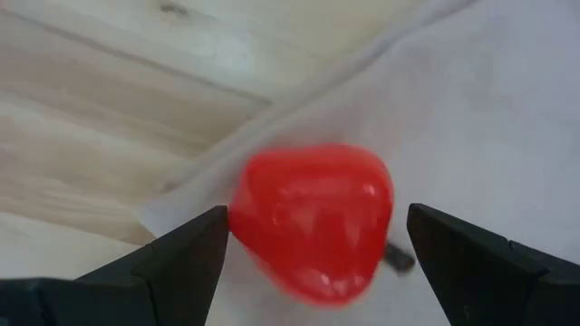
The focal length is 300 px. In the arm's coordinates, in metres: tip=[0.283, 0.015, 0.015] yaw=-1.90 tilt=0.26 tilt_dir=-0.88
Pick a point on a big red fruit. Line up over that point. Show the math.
Big red fruit: at (312, 220)
Going straight down, the gripper lands at: (319, 213)
Offset right in the image ≈ -0.005 m
Offset up in the image ≈ 0.002 m
Image right, in the arm's axes = (cos(yaw), sin(yaw)) = (cos(-1.90), sin(-1.90)) = (-0.323, -0.946)
Image up, in the arm's axes = (-sin(yaw), cos(yaw)) = (0.946, -0.323)
Move = offset right × image right + offset up × image up = -0.005 × (-0.323, -0.946) + 0.002 × (0.946, -0.323) = (0.004, 0.004) m
New position = tip + move = (0.283, 0.015) + (0.004, 0.004) = (0.287, 0.019) m
Distance to move = √(0.004² + 0.004²) = 0.006 m
Lined up already (within 0.02 m)? 0.006 < 0.02, so yes
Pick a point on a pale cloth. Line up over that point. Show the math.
Pale cloth: at (490, 108)
Going straight down, the gripper lands at: (319, 213)
Offset right in the image ≈ 0.090 m
Offset up in the image ≈ 0.041 m
Image right, in the arm's axes = (cos(yaw), sin(yaw)) = (cos(-1.90), sin(-1.90)) = (-0.323, -0.946)
Image up, in the arm's axes = (-sin(yaw), cos(yaw)) = (0.946, -0.323)
Move = offset right × image right + offset up × image up = 0.090 × (-0.323, -0.946) + 0.041 × (0.946, -0.323) = (0.010, -0.098) m
New position = tip + move = (0.283, 0.015) + (0.010, -0.098) = (0.293, -0.083) m
Distance to move = √(0.010² + (-0.098)²) = 0.099 m
Lined up already (within 0.02 m)? 0.099 ≥ 0.02, so no
